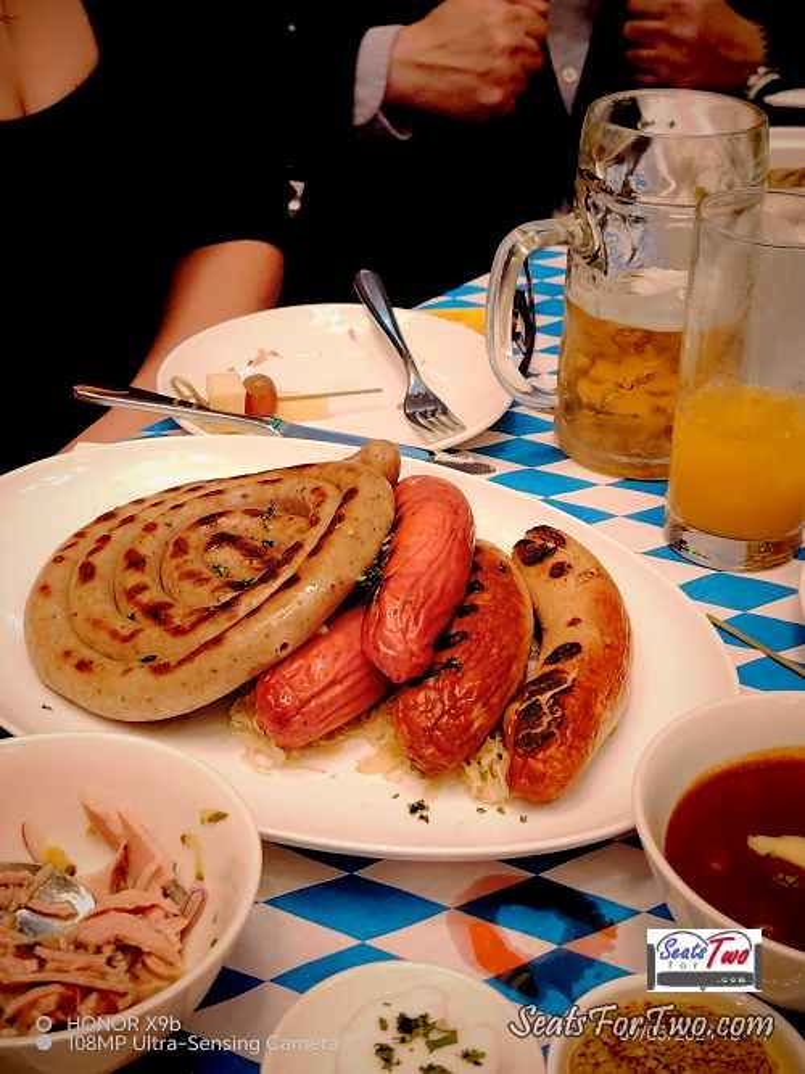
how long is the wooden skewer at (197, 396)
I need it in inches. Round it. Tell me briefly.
I'd say 5 inches.

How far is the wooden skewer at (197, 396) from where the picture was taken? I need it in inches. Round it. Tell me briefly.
About 37 inches.

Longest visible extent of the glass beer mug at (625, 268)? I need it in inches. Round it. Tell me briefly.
I'd say 7 inches.

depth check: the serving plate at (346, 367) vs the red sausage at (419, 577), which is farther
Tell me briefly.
It's the serving plate.

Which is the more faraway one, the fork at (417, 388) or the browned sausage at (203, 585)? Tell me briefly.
That's the fork.

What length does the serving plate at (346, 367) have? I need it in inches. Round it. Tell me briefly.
About 8 inches, I think.

